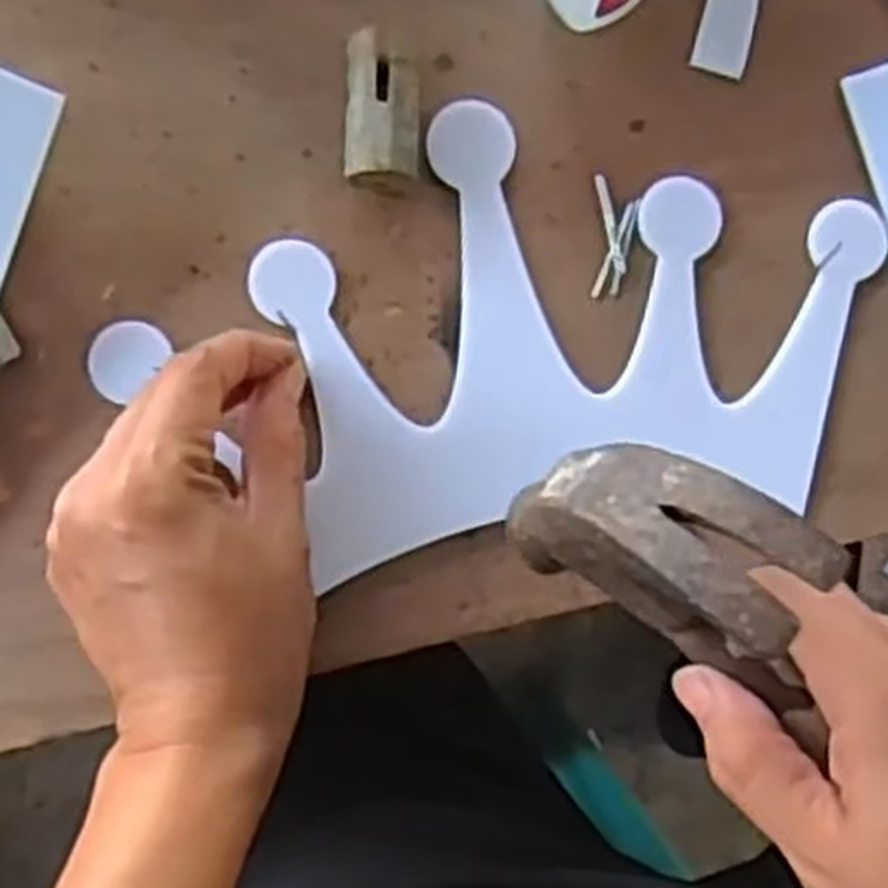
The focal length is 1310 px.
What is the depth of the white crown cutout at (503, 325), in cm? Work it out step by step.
Edges: (250, 262), (887, 257)
Real span ≈ 23.1 cm
Span in pixels = √((887 − 250)² + (262 − 257)²) = 637 px
Distance = focal length × real span / span in pixels = 1310 × 23.1 / 637 = 47.5 cm
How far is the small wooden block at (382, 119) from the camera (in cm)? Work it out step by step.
Edges: (376, 29), (376, 188)
Real span ≈ 5.6 cm
Span in pixels = 188 − 29 = 159 px
Distance = focal length × real span / span in pixels = 1310 × 5.6 / 159 = 46.1 cm
